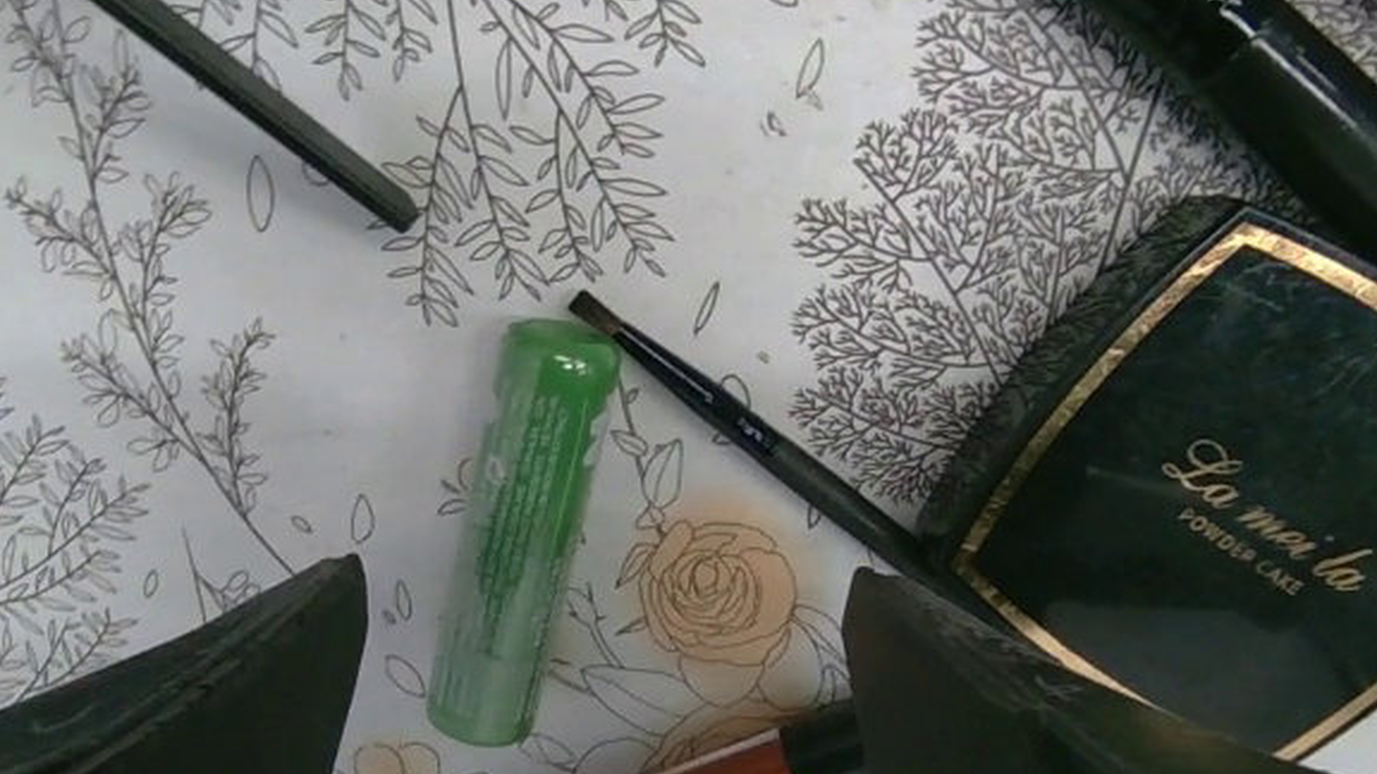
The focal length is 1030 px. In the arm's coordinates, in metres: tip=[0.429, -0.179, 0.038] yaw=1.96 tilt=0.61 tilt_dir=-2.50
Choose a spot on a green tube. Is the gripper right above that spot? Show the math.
Green tube: pixel (560, 364)
Where the gripper would land: (622, 545)
Error right in the picture ≈ -0.007 m
Error up in the picture ≈ 0.034 m
Picture right, in the arm's axes = (cos(yaw), sin(yaw)) = (cos(1.96), sin(1.96)) = (-0.379, 0.925)
Picture up, in the arm's axes = (-sin(yaw), cos(yaw)) = (-0.925, -0.379)
Move = error right × picture right + error up × picture up = -0.007 × (-0.379, 0.925) + 0.034 × (-0.925, -0.379) = (-0.029, -0.019) m
Target = tip + move = (0.429, -0.179) + (-0.029, -0.019) = (0.400, -0.198) m
Length of the move = √((-0.029)² + (-0.019)²) = 0.035 m
Lined up (within 0.02 m)? 0.035 ≥ 0.02, so no
